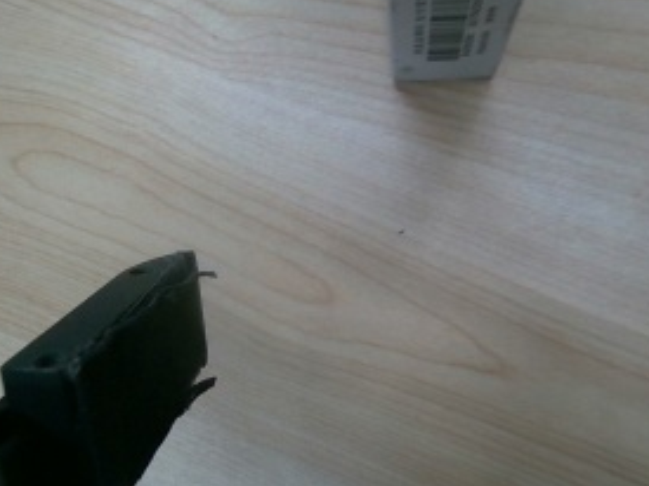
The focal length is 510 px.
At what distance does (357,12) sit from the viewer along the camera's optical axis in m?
0.146

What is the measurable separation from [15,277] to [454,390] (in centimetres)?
12.7

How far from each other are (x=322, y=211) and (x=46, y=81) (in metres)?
0.094

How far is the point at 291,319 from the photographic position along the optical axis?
0.454ft

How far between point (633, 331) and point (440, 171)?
0.064 m

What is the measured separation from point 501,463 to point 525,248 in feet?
0.178

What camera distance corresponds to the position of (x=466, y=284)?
0.130 meters

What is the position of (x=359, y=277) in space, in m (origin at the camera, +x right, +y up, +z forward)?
(0.010, -0.009, 0.136)

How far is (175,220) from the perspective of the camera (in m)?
0.149

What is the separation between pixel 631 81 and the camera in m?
0.128

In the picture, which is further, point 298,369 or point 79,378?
point 298,369

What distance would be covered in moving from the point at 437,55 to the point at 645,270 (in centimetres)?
7.5

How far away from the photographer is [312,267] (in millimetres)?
139

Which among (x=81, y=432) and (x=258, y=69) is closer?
(x=81, y=432)

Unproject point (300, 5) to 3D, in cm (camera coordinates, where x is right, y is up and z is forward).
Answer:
(-0.6, 6.9, 15.0)

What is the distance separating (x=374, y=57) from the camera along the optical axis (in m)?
0.143

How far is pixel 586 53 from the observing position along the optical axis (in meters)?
0.131

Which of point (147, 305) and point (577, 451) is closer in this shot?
point (147, 305)

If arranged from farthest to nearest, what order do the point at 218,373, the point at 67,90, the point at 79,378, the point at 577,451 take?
the point at 67,90 → the point at 218,373 → the point at 577,451 → the point at 79,378

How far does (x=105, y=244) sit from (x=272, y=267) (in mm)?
49

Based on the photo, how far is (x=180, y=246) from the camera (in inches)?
5.82

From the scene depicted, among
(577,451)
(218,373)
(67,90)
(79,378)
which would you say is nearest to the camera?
(79,378)

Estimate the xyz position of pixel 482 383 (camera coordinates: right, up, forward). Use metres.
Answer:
(0.040, -0.036, 0.126)
